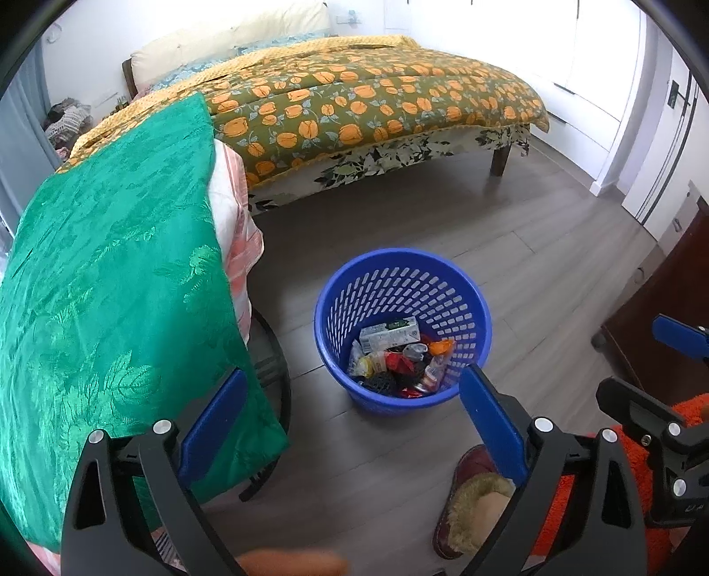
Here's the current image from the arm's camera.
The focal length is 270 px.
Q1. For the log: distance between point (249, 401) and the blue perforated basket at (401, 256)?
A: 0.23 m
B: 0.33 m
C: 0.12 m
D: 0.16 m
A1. B: 0.33 m

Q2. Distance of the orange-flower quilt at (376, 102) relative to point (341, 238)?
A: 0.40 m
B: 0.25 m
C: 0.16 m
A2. A: 0.40 m

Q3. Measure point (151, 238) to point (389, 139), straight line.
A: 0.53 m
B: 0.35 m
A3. A: 0.53 m

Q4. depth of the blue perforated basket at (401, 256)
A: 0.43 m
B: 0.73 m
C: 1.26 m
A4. A: 0.43 m

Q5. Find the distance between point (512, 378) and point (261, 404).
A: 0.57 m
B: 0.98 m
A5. A: 0.57 m

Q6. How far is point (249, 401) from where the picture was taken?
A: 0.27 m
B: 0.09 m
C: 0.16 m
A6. C: 0.16 m

